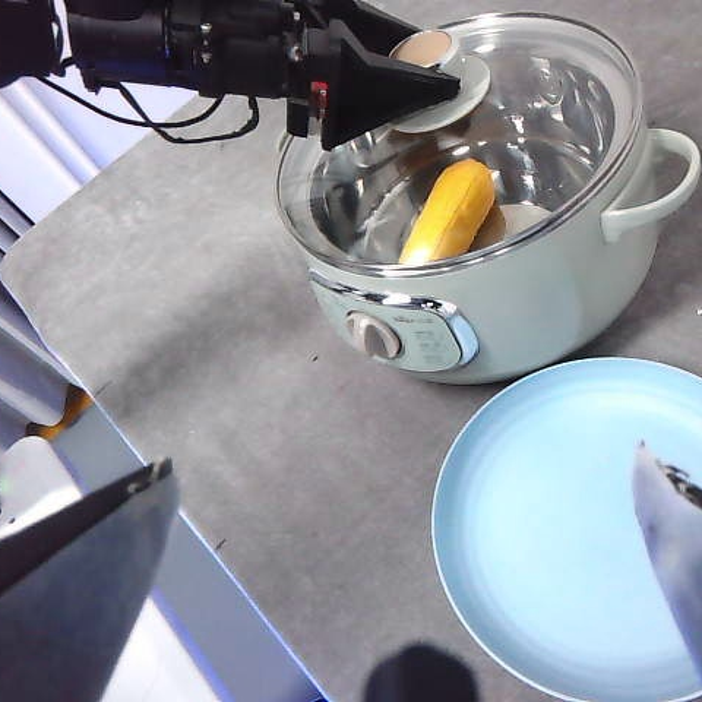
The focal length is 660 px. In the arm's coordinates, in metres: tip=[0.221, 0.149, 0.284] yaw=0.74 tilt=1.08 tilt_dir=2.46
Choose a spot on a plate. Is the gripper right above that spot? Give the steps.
Plate: at (619, 512)
Spot straight below the gripper: below the image
Offset right in the image ≈ 0.057 m
Offset up in the image ≈ 0.108 m
Image right, in the arm's axes = (cos(yaw), sin(yaw)) = (cos(0.74), sin(0.74)) = (0.738, 0.674)
Image up, in the arm's axes = (-sin(yaw), cos(yaw)) = (-0.674, 0.738)
Move = offset right × image right + offset up × image up = 0.057 × (0.738, 0.674) + 0.108 × (-0.674, 0.738) = (-0.031, 0.118) m
Goal = tip + move = (0.221, 0.149) + (-0.031, 0.118) = (0.190, 0.267) m
Distance to move = √((-0.031)² + 0.118²) = 0.122 m
Lined up (within 0.02 m)? 0.122 ≥ 0.02, so no
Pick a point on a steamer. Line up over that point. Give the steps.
Steamer: at (547, 293)
Spot straight below the gripper: below the image
Offset right in the image ≈ 0.037 m
Offset up in the image ≈ 0.206 m
Image right, in the arm's axes = (cos(yaw), sin(yaw)) = (cos(0.74), sin(0.74)) = (0.738, 0.674)
Image up, in the arm's axes = (-sin(yaw), cos(yaw)) = (-0.674, 0.738)
Move = offset right × image right + offset up × image up = 0.037 × (0.738, 0.674) + 0.206 × (-0.674, 0.738) = (-0.112, 0.177) m
Goal = tip + move = (0.221, 0.149) + (-0.112, 0.177) = (0.109, 0.326) m
Distance to move = √((-0.112)² + 0.177²) = 0.209 m
Lined up to begin with (within 0.02 m)? 0.209 ≥ 0.02, so no
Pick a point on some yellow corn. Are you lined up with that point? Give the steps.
Yellow corn: at (445, 212)
Spot straight below the gripper: below the image
Offset right in the image ≈ -0.023 m
Offset up in the image ≈ 0.305 m
Image right, in the arm's axes = (cos(yaw), sin(yaw)) = (cos(0.74), sin(0.74)) = (0.738, 0.674)
Image up, in the arm's axes = (-sin(yaw), cos(yaw)) = (-0.674, 0.738)
Move = offset right × image right + offset up × image up = -0.023 × (0.738, 0.674) + 0.305 × (-0.674, 0.738) = (-0.223, 0.210) m
Goal = tip + move = (0.221, 0.149) + (-0.223, 0.210) = (-0.002, 0.359) m
Distance to move = √((-0.223)² + 0.210²) = 0.306 m
Lined up (within 0.02 m)? 0.306 ≥ 0.02, so no
